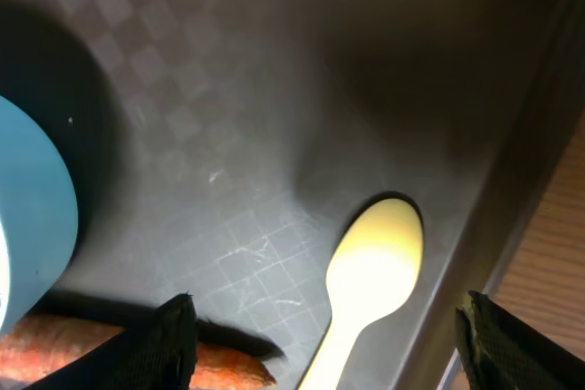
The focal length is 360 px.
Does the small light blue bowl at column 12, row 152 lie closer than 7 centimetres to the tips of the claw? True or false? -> false
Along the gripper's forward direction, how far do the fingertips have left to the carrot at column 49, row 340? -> about 40 millimetres
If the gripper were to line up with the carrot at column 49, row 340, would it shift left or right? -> left
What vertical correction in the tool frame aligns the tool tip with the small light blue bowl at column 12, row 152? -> up: 33 millimetres
